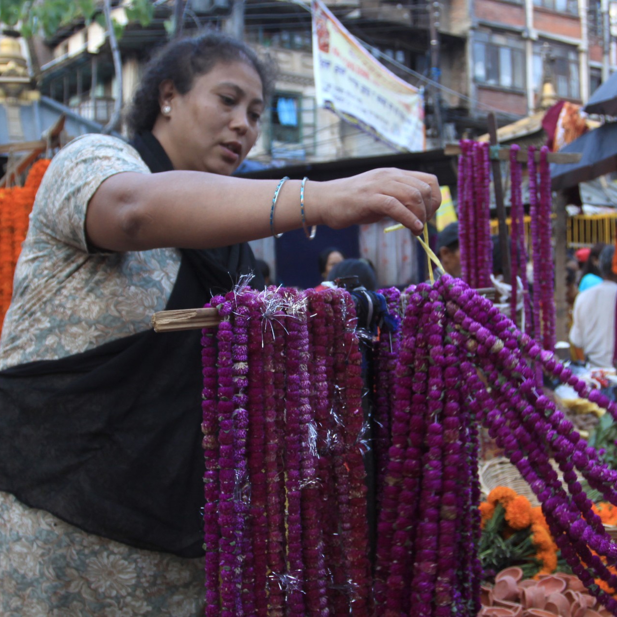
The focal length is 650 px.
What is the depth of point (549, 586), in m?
1.923
